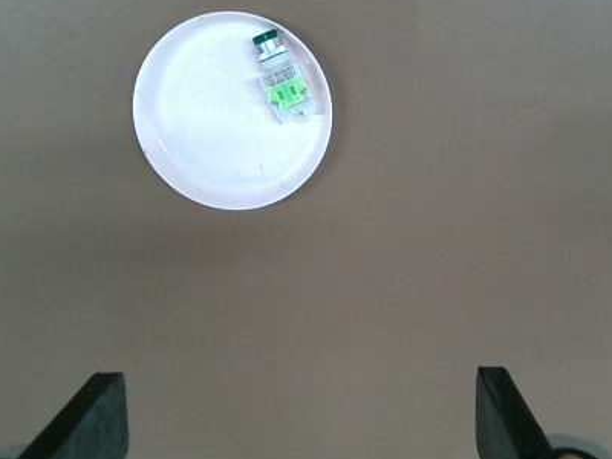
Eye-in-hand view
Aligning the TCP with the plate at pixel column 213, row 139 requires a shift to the left.
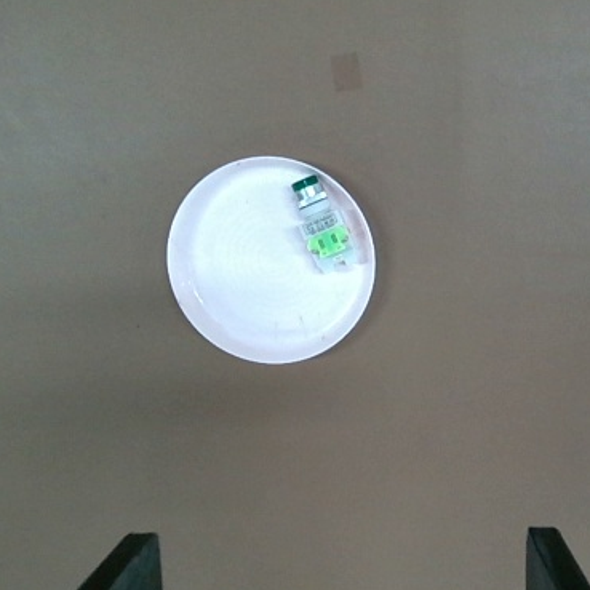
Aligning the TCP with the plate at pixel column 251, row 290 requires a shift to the left.
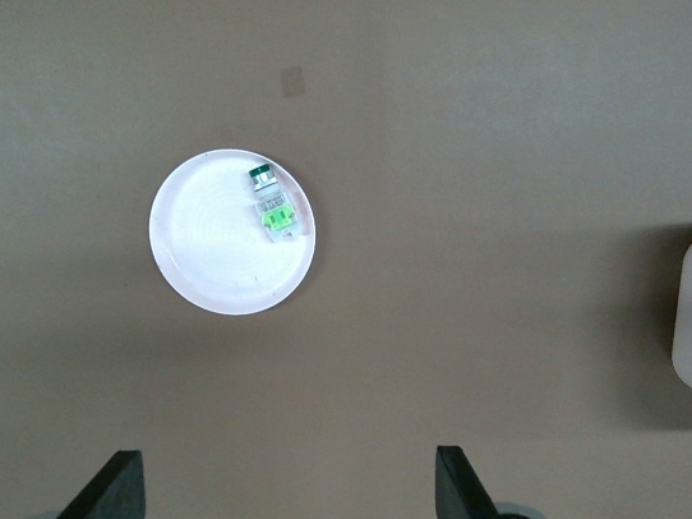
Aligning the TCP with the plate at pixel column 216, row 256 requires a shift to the left.
